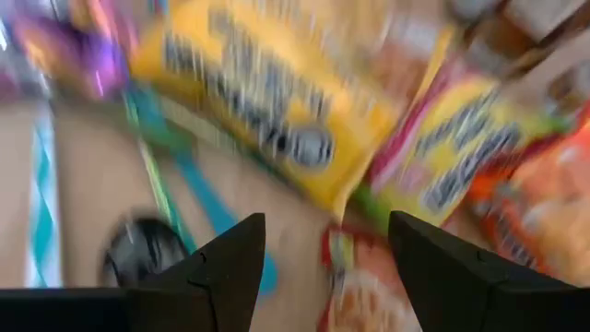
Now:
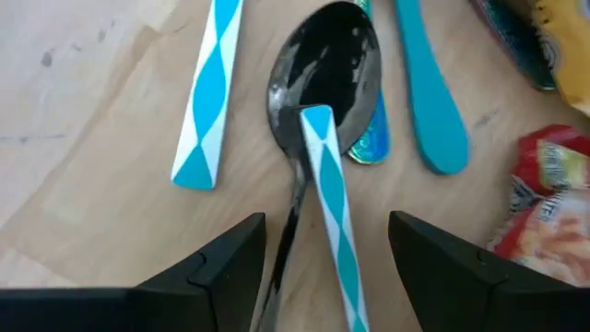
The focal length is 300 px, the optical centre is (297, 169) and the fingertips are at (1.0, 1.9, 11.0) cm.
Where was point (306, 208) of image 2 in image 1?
out of view
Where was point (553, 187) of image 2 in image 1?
[341, 269]
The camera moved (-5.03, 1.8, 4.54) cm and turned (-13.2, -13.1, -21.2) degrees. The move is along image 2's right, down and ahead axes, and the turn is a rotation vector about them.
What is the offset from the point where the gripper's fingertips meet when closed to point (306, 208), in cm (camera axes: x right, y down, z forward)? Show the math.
Match in image 1: out of view, so can't triangulate
Estimated depth ~ 11.2 cm
Right of the camera = (x - centre x) * depth / focal length = (306 - 297) * 11.2 / 300 = 0.3 cm
Down from the camera = (y - centre y) * depth / focal length = (208 - 169) * 11.2 / 300 = 1.5 cm
From the fingertips = (right, down, depth) - fingertips = (0.3, 1.5, 11.2) - (1.0, 1.9, 11.0) = (-0.7, -0.4, 0.2) cm
Between the fingers? yes
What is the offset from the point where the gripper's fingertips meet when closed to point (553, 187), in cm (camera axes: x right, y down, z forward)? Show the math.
Match in image 1: (341, 269)
Lens distortion: small
Without the rotation = (341, 269) rotated by (13.2, 13.1, 21.2) degrees = (382, 222)
Parallax in x = 382 - 553 = -171 px
Pixels from centre = 382 - 297 = 85 px
Depth = (focal length * move right - pixels from centre * move ahead) / parallax = (300 * (-5.03) - 85 * 4.54) / (-171) = (-1509 - 385.9) / (-171) = -1894.9 / (-171) = 11.1 cm
Right of the camera = (x - centre x) * depth / focal length = (553 - 297) * 11.1 / 300 = 9.5 cm
Down from the camera = (y - centre y) * depth / focal length = (187 - 169) * 11.1 / 300 = 0.7 cm
From the fingertips = (right, down, depth) - fingertips = (9.5, 0.7, 11.1) - (1.0, 1.9, 11.0) = (8.5, -1.2, 0.1) cm
Between the fingers? no
